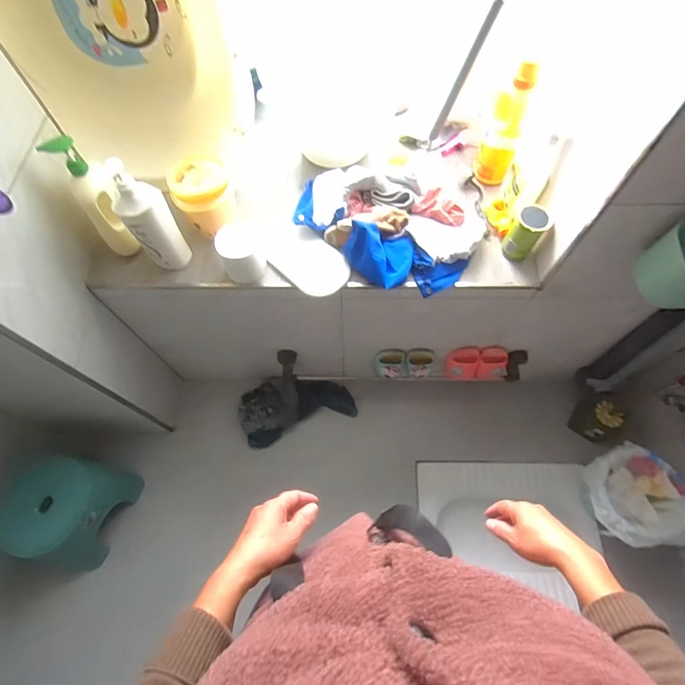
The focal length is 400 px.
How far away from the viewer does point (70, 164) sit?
78.8 cm

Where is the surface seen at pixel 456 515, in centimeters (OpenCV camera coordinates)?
(38.0, 57.6, 133.9)

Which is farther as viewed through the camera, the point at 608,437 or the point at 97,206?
the point at 608,437

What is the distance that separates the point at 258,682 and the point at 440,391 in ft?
4.141

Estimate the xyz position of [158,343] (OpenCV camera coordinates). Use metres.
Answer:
(-0.592, 0.003, 1.293)

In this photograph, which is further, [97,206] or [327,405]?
[327,405]

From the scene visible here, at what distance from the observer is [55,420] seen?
1.352m

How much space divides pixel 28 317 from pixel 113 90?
624 mm

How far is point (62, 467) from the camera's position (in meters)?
1.206

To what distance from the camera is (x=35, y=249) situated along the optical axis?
2.633 ft

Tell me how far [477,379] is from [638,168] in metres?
0.801

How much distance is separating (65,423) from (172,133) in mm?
1001

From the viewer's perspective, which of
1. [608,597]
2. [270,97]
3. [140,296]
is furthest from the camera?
[270,97]

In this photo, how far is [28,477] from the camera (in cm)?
116.8

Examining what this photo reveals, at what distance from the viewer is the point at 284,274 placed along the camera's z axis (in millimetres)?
947

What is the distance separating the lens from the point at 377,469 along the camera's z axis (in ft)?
4.949

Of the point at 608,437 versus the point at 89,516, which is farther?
the point at 608,437

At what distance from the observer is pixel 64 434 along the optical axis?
1362 mm

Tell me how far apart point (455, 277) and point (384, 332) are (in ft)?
1.231

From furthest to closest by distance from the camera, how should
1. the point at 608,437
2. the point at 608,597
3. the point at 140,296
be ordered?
the point at 608,437 → the point at 140,296 → the point at 608,597

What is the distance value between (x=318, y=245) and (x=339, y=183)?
177 millimetres

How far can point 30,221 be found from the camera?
787 millimetres

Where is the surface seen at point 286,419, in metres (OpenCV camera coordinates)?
(-0.200, 0.278, 1.454)
